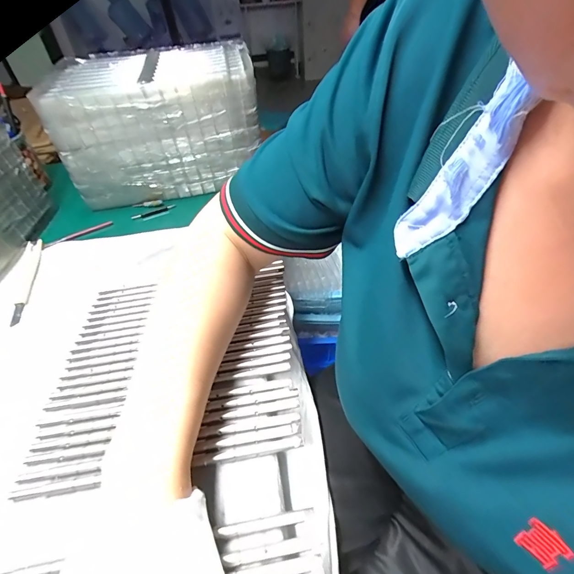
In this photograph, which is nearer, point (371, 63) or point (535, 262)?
point (535, 262)

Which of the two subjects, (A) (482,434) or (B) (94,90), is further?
(B) (94,90)

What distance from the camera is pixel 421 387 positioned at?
0.21 metres

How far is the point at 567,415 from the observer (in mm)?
150

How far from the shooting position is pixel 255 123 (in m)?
0.48

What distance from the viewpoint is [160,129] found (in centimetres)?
45.8

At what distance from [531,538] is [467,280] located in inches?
4.86

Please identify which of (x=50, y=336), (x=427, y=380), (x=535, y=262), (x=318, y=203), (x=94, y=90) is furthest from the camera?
(x=94, y=90)

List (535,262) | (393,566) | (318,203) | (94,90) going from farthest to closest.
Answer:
1. (94,90)
2. (393,566)
3. (318,203)
4. (535,262)

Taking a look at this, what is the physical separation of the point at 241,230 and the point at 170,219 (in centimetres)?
29.7

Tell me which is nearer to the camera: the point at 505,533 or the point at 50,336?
the point at 505,533

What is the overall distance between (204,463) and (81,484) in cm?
9.0

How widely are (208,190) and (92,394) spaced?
1.126 feet

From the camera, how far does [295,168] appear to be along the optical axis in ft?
0.80

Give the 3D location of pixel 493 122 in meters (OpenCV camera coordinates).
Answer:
(0.093, -0.074, 0.155)

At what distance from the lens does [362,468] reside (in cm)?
30.3

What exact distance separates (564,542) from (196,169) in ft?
1.72

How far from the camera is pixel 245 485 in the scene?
0.25 m

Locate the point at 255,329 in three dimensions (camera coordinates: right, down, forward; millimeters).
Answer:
(-31, 42, 336)

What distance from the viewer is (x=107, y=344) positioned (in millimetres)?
338

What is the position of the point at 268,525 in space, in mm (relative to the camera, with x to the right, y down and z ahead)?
(-12, 155, 224)

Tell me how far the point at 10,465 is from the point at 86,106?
0.38 m

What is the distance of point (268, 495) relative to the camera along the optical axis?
243 mm
